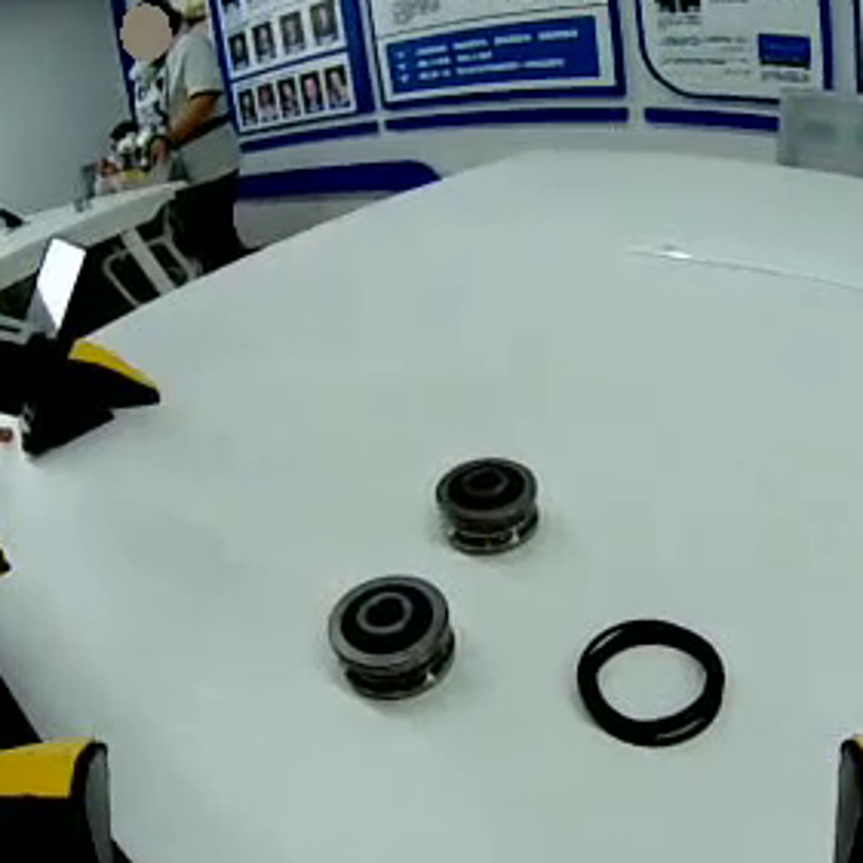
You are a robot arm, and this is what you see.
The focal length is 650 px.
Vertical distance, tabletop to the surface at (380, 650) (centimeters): 2
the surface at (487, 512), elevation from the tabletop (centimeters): 2
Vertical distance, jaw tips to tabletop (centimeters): 6
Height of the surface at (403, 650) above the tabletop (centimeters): 2
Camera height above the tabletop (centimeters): 18
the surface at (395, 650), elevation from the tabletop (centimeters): 2
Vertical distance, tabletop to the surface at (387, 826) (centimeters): 0
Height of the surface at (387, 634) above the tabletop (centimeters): 2
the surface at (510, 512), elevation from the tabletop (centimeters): 2
